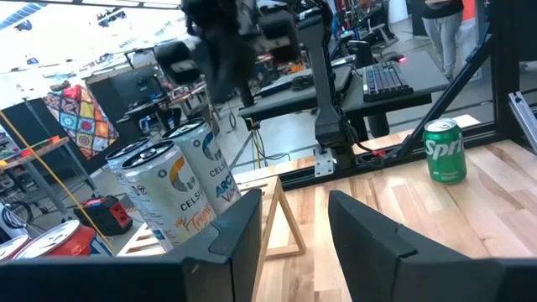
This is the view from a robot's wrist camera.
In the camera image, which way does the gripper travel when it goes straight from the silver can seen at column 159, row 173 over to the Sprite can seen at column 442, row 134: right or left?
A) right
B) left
A)
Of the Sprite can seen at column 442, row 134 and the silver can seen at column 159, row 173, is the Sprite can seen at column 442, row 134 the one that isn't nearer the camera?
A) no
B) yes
B)
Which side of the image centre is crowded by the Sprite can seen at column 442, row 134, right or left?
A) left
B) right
B)
